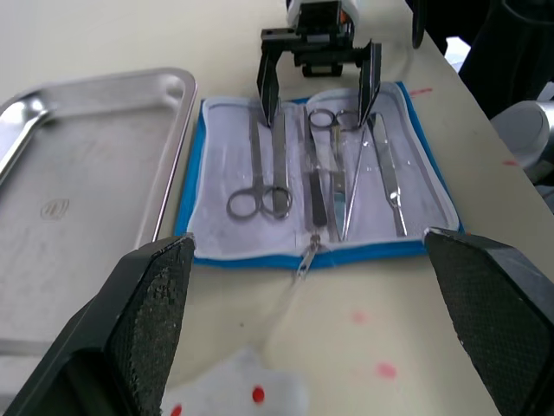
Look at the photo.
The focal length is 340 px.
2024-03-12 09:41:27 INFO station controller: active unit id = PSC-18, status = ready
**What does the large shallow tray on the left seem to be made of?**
Shiny metal

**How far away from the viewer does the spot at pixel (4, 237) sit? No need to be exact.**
0.28m.

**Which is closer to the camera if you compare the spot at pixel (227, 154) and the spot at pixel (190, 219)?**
The spot at pixel (190, 219).

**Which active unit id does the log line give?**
The active unit id is PSC-18.

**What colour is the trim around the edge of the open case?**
Blue

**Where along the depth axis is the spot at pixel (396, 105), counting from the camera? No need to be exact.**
0.29m.

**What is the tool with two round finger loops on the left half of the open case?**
It looks like a pair of scissors.

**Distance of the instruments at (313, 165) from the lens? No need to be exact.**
0.26m.

